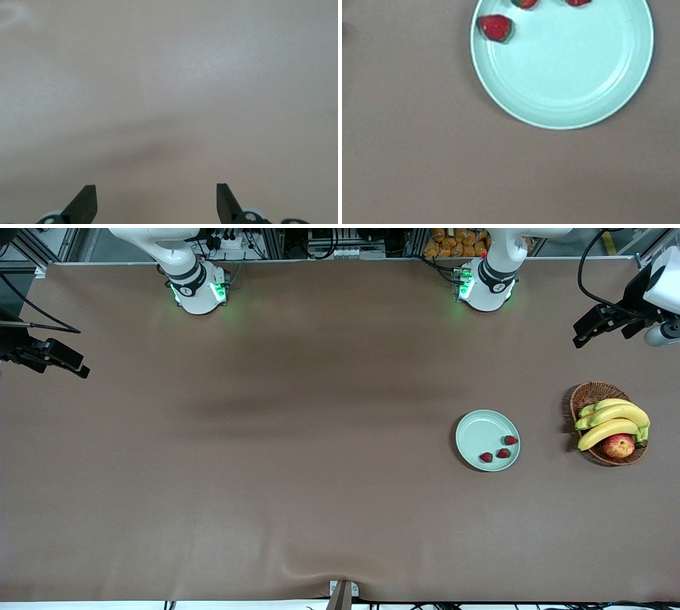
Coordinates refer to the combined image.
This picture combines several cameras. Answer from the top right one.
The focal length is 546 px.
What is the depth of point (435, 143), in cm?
64.8
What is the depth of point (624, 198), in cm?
64.0
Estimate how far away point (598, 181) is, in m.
0.640
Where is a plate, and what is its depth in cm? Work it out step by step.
Location: (588, 73)
Edges: (470, 38), (654, 38)
Size in pixels = 654 - 470 = 184 px
Real size ≈ 20.0 cm
Depth = focal length · real size / size in pixels = 546 · 20.0 / 184 = 59.3 cm
